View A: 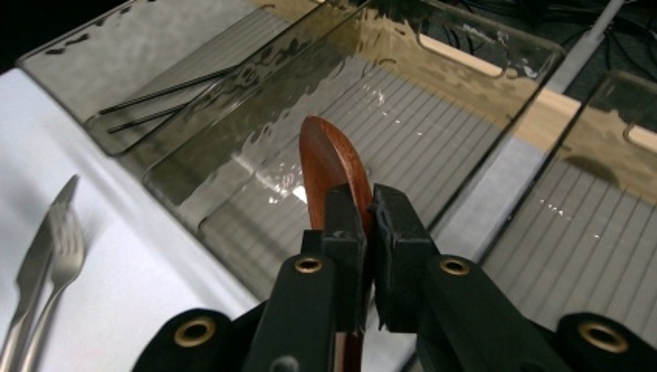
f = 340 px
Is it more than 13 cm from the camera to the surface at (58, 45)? yes
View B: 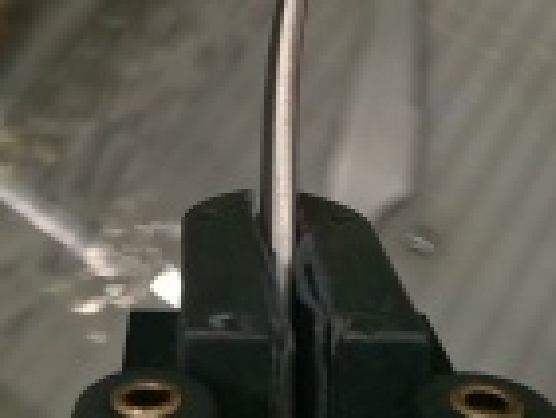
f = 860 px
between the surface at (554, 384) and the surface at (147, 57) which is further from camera the surface at (147, 57)
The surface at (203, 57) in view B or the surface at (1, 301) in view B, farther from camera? the surface at (203, 57) in view B
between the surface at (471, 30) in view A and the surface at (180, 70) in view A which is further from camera the surface at (180, 70) in view A
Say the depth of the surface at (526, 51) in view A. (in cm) 25.1 cm
